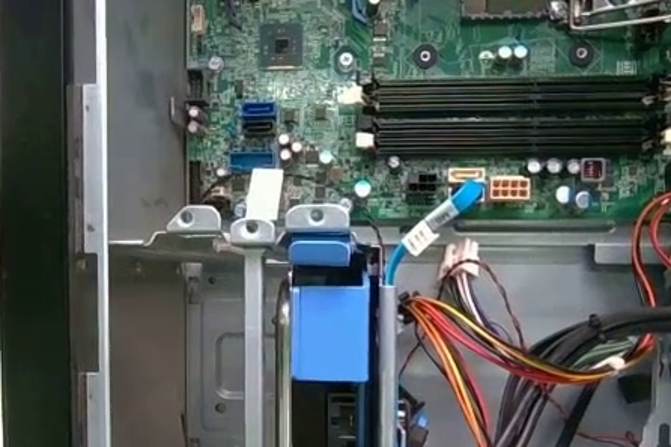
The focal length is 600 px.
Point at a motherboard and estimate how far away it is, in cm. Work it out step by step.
Pixel: (391, 72)
Edge pixels: (188, 82), (670, 82)
Size in the image = 670 − 188 = 482 px
Real size ≈ 23.1 cm
Distance = focal length × real size / size in the image = 600 × 23.1 / 482 = 28.8 cm
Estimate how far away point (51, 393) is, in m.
0.16
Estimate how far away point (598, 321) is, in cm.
25.1
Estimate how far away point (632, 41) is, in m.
0.29
